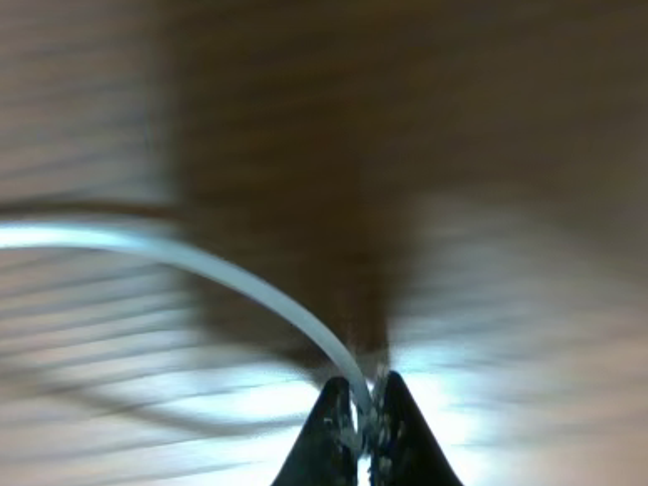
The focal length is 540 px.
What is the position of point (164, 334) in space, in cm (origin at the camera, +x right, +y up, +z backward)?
(-2.9, -1.7, -10.1)

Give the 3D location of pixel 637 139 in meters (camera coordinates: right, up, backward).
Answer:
(0.053, 0.017, -0.088)

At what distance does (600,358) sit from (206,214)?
3.10 inches

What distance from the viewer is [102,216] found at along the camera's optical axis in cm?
9.4

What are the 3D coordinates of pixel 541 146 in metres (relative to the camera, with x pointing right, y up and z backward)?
(0.037, 0.016, -0.089)

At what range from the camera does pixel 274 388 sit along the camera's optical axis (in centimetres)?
10.5

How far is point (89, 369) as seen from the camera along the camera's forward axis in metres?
0.104

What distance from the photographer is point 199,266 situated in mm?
97

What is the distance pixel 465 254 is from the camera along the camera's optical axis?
9.5cm

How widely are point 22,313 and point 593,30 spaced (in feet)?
0.356

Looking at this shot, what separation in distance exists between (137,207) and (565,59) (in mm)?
74

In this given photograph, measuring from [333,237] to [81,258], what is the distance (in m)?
0.044

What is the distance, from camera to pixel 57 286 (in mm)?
98

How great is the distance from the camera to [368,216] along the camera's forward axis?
0.093 meters

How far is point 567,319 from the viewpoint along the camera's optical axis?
0.099m

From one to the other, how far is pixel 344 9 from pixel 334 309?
0.051 m

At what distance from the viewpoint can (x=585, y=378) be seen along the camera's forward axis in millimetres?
103

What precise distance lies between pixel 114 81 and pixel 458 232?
6.2cm
